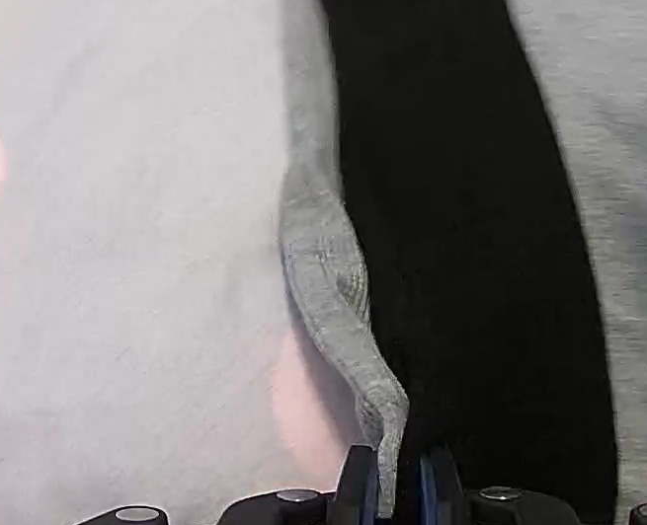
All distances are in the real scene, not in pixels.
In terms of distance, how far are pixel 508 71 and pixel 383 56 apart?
0.160ft

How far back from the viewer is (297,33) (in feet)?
0.931

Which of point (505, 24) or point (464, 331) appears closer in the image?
point (464, 331)

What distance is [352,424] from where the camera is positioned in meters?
0.195

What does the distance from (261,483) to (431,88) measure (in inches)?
5.99

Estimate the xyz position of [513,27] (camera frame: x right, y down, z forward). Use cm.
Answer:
(7.7, -9.8, 28.8)

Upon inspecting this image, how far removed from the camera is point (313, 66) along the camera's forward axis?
10.74 inches

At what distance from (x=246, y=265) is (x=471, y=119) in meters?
0.097

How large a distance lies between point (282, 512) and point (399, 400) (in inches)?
3.46

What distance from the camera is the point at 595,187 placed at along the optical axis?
24.6 centimetres

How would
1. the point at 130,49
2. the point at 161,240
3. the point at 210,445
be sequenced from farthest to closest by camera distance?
the point at 130,49, the point at 161,240, the point at 210,445

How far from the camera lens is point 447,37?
0.278 metres

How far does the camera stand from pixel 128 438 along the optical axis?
0.189 meters

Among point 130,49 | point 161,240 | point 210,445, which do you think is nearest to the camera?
point 210,445

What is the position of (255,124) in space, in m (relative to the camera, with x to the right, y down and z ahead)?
(-0.024, -0.048, 0.254)

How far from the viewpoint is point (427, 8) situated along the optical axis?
28.6cm

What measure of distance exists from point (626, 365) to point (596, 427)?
0.086 feet

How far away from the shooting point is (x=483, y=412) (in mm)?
188

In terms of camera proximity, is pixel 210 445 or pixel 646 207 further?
pixel 646 207

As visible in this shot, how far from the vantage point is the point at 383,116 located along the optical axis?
0.252m

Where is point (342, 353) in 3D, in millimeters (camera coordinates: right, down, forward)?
(5, 24, 198)

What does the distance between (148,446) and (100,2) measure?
0.191 metres

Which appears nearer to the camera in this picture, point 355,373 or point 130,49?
point 355,373
